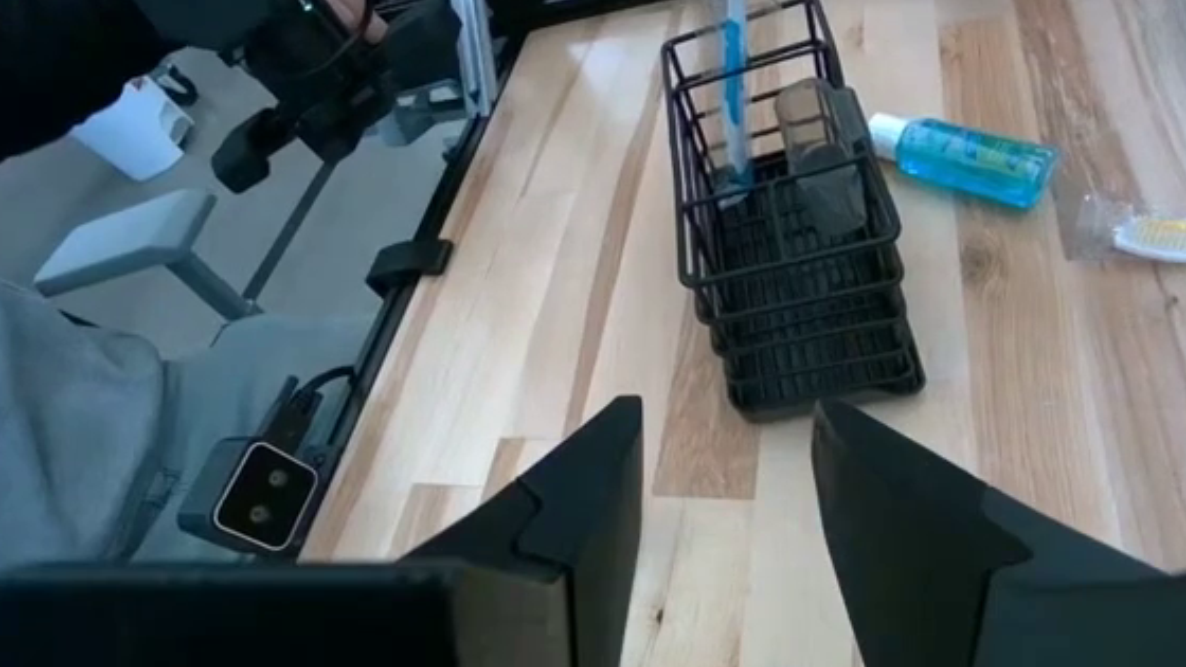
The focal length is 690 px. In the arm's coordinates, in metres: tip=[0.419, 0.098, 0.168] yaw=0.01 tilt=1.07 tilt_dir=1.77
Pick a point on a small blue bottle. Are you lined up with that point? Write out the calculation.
Small blue bottle: at (990, 166)
Spot straight below the gripper: (855, 662)
Gap right in the image ≈ 0.099 m
Gap up in the image ≈ 0.201 m
Image right, in the arm's axes = (cos(yaw), sin(yaw)) = (cos(0.01), sin(0.01)) = (1.000, 0.010)
Image up, in the arm's axes = (-sin(yaw), cos(yaw)) = (-0.010, 1.000)
Move = gap right · image right + gap up · image up = 0.099 · (1.000, 0.010) + 0.201 · (-0.010, 1.000) = (0.097, 0.202) m
New position = tip + move = (0.419, 0.098) + (0.097, 0.202) = (0.516, 0.300) m
Length of the move = √(0.097² + 0.202²) = 0.224 m
Lined up (within 0.02 m)? 0.224 ≥ 0.02, so no
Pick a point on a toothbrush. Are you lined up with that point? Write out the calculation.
Toothbrush: at (1159, 240)
Spot straight below the gripper: (855, 662)
Gap right in the image ≈ 0.149 m
Gap up in the image ≈ 0.144 m
Image right, in the arm's axes = (cos(yaw), sin(yaw)) = (cos(0.01), sin(0.01)) = (1.000, 0.010)
Image up, in the arm's axes = (-sin(yaw), cos(yaw)) = (-0.010, 1.000)
Move = gap right · image right + gap up · image up = 0.149 · (1.000, 0.010) + 0.144 · (-0.010, 1.000) = (0.148, 0.145) m
New position = tip + move = (0.419, 0.098) + (0.148, 0.145) = (0.567, 0.243) m
Length of the move = √(0.148² + 0.145²) = 0.207 m
Lined up (within 0.02 m)? 0.207 ≥ 0.02, so no
